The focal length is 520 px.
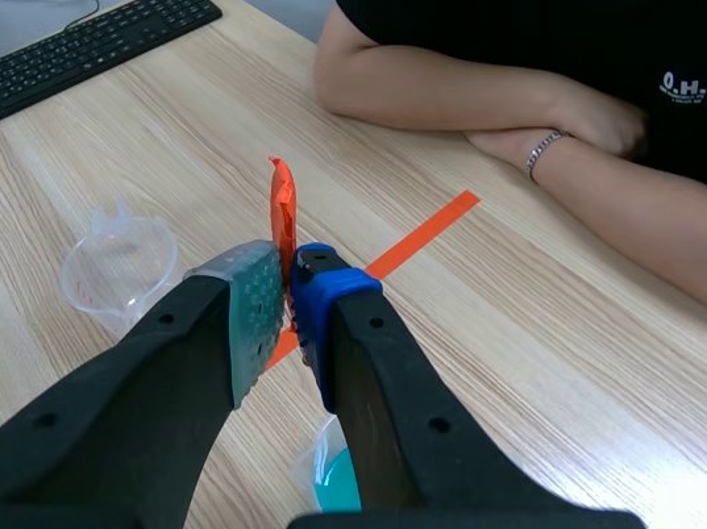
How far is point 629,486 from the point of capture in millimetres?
375

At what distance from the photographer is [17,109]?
2.147ft

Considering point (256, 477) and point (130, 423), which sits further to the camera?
point (256, 477)

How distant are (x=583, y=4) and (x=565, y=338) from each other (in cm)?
29.6

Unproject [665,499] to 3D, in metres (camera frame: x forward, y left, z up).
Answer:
(0.369, -0.220, -0.165)

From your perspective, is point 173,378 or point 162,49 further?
point 162,49

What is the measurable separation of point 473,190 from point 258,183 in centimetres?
22.9

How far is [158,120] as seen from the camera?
631mm

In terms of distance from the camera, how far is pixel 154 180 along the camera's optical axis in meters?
0.572

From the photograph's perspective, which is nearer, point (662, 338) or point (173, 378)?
point (173, 378)

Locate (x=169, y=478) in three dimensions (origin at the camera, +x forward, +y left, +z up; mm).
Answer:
(84, 30, -35)

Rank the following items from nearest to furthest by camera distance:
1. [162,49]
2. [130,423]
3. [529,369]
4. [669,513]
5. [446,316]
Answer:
[130,423] → [669,513] → [529,369] → [446,316] → [162,49]

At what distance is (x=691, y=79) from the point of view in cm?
44.8

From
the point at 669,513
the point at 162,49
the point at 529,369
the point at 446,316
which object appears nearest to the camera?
the point at 669,513

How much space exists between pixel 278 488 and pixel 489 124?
398 millimetres

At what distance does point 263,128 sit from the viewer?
0.612 m

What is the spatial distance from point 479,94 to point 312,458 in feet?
1.239

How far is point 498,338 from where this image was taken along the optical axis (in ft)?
1.456

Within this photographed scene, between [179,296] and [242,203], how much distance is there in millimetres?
466

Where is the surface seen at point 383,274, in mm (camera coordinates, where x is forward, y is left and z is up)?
(486, -28, -9)

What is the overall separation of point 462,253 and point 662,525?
0.843 feet

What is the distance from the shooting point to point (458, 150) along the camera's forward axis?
57.1 cm

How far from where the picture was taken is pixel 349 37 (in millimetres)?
533
